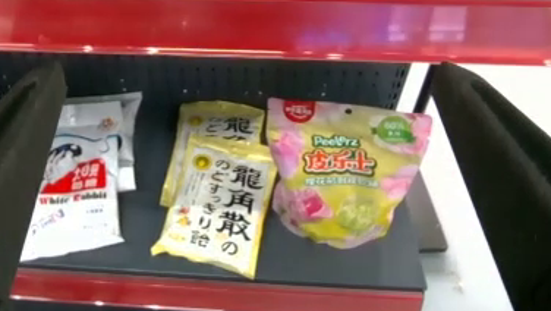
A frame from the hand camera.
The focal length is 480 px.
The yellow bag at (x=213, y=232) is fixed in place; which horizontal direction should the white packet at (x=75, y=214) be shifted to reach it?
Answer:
right
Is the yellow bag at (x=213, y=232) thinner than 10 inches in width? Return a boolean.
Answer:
True
